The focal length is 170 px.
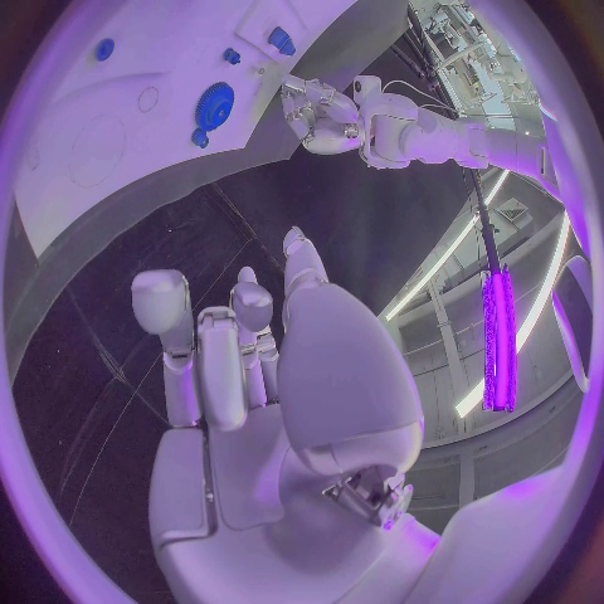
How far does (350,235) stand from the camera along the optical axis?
0.885m

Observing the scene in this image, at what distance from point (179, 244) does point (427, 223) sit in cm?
127.9

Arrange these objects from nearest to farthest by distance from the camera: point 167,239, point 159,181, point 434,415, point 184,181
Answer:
point 159,181 < point 184,181 < point 167,239 < point 434,415

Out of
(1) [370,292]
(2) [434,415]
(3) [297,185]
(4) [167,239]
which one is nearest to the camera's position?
(4) [167,239]

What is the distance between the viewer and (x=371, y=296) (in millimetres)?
1120

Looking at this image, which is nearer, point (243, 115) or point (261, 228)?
point (243, 115)

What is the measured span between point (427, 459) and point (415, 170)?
221.3cm

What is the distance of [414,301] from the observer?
246.2 centimetres

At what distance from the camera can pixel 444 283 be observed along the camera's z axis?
228.9 cm

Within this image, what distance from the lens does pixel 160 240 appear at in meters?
0.566

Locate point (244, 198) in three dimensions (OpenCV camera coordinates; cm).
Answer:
(-26.9, -42.8, 80.1)

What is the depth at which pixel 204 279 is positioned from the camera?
0.718 metres

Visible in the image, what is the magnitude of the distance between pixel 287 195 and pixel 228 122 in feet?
1.999

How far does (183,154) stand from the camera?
183 mm

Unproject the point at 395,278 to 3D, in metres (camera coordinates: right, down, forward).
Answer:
(0.655, -0.118, 1.011)

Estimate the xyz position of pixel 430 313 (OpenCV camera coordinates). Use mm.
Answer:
(2123, 165, 2195)

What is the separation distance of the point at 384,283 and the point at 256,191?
0.904 m

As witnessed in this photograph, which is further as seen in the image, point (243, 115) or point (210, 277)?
point (210, 277)

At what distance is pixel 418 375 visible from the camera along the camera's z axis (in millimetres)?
2037

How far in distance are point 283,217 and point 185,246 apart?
0.501m

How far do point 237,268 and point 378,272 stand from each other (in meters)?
0.838

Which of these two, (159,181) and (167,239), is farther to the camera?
(167,239)

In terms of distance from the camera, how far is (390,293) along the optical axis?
1.086m
